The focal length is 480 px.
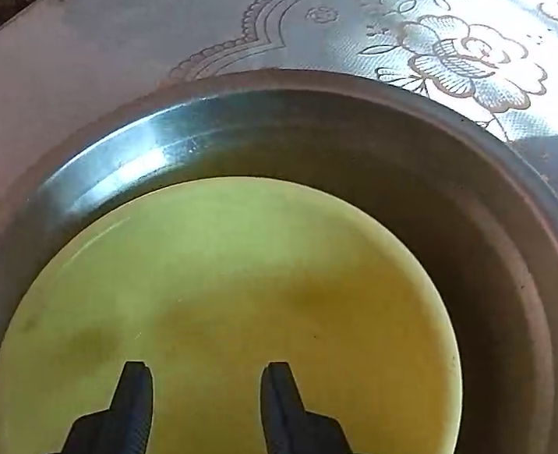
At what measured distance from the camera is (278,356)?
0.146 m

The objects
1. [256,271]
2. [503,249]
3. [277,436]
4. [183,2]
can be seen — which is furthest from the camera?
[183,2]

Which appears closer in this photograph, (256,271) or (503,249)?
(503,249)

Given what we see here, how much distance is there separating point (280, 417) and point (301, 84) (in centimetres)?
10.1

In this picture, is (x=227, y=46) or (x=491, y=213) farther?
(x=227, y=46)

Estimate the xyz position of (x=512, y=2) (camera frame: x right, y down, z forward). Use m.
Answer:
(0.170, -0.157, 0.284)

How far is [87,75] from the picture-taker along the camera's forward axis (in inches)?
10.19

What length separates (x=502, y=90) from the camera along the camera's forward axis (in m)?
0.226

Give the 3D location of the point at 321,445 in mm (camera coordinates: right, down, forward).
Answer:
(9, 42, 86)

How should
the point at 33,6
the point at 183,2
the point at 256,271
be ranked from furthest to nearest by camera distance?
the point at 33,6 > the point at 183,2 > the point at 256,271

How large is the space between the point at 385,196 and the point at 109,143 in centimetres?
8.9

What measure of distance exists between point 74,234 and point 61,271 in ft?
0.063

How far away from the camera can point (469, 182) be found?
13.1 cm

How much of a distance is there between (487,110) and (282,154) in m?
0.125

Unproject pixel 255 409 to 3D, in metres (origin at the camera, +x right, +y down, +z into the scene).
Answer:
(-0.006, 0.055, 0.138)

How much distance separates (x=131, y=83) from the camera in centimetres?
24.8

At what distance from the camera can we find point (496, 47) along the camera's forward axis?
0.250 meters

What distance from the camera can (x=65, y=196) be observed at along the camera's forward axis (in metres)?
0.138

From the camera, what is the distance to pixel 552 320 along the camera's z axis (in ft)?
0.348

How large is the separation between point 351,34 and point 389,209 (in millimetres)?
153

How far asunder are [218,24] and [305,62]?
7.1cm

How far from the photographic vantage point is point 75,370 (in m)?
0.126

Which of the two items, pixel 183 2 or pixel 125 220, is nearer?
pixel 125 220
